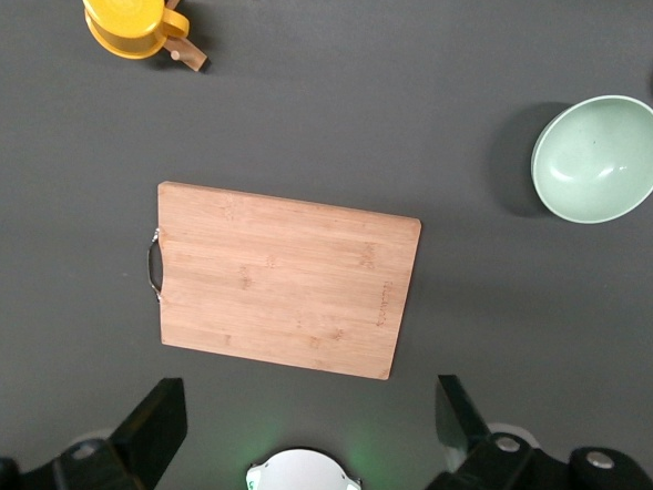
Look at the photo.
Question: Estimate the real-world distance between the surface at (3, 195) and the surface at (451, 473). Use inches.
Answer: Just about 26.5 in.

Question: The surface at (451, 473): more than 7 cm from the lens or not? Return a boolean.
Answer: true

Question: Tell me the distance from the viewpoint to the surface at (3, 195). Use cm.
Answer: Depth: 57.5 cm.

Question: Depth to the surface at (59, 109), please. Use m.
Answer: Around 0.528 m.

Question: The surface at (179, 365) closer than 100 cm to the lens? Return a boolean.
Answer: true

